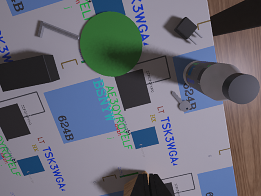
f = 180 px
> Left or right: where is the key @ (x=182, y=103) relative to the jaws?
Right.
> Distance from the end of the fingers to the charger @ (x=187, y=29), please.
0.237 m.
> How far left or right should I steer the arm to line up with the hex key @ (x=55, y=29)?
Left by 0.130 m.
